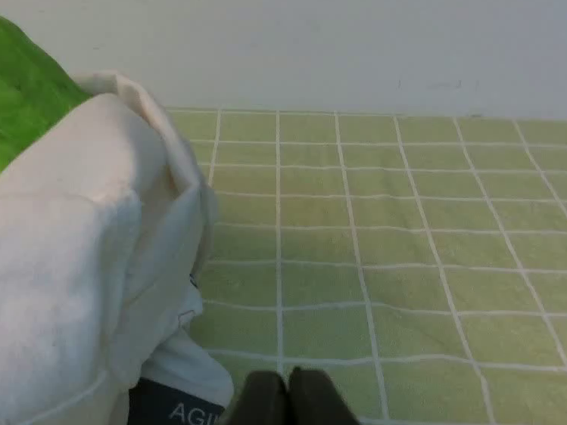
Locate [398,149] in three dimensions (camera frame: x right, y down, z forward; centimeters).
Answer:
(8.4, -4.6, 51.1)

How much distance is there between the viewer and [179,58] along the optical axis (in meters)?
0.53

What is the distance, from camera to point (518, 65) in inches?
21.04

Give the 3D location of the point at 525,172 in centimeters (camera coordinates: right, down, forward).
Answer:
(17.0, -2.8, 49.4)

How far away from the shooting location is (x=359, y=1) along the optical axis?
50.1 cm

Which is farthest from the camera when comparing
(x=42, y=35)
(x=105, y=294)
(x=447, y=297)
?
(x=42, y=35)

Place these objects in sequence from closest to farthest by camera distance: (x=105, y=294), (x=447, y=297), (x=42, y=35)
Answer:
(x=105, y=294) < (x=447, y=297) < (x=42, y=35)

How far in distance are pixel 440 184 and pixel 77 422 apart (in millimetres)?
364

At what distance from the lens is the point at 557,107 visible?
0.56 metres

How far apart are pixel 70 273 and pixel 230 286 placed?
0.798ft

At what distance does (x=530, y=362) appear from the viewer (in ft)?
1.11

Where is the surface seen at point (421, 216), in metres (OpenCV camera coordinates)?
(0.087, 0.003, 0.441)

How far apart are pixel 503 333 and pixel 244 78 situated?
0.29 m

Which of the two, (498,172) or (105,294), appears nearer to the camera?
(105,294)

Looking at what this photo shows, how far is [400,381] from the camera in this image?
0.32 m

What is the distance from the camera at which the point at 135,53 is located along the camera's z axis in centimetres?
52.8

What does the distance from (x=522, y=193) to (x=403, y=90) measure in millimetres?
132

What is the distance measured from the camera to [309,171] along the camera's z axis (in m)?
0.47

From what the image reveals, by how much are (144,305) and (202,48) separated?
39.8 centimetres

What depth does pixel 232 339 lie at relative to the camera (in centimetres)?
33.9

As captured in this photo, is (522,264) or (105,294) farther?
(522,264)

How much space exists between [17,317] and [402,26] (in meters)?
0.43
